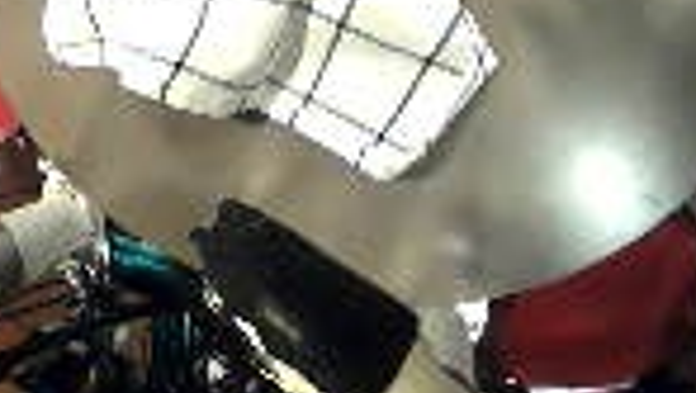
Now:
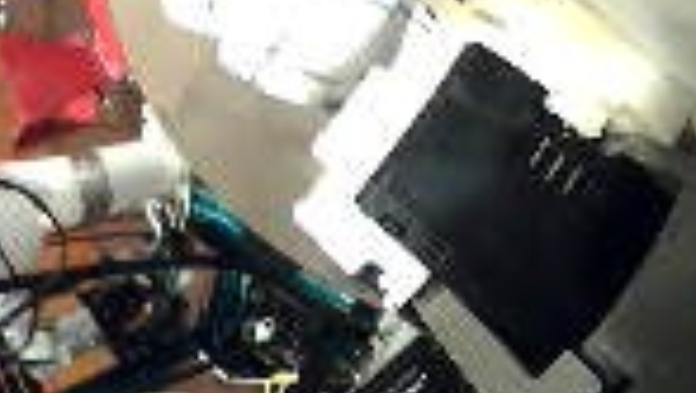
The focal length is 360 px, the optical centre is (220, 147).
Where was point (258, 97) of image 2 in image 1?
[165, 121]
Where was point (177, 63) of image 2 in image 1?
[72, 103]
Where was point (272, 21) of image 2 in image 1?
[172, 34]
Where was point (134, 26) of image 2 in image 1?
[20, 73]
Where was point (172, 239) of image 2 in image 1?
[99, 296]
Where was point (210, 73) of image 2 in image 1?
[110, 106]
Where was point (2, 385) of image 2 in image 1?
out of view
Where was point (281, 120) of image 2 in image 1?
[195, 140]
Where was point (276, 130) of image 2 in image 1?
[191, 151]
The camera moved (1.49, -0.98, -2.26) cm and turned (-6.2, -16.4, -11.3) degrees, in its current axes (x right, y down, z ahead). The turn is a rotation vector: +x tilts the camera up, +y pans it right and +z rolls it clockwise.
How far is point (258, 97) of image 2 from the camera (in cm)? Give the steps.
Match in image 1: (165, 121)
Lens distortion: small
Without the rotation = (165, 121) rotated by (6.2, 16.4, 11.3) degrees = (278, 81)
Parallax in x = 278 - 258 = 20 px
Pixels from centre = 278 - 220 = 58 px
Depth = (focal length × move right - pixels from centre × move ahead) / parallax = (360 × 1.49 - 58 × (-2.26)) / 20 = (536.4 - (-131.08)) / 20 = 667.48 / 20 = 33.4 cm
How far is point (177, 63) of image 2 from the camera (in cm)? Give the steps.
Match in image 1: (72, 103)
Lens distortion: too large to triangulate
Estimated depth ≈ 41.5 cm
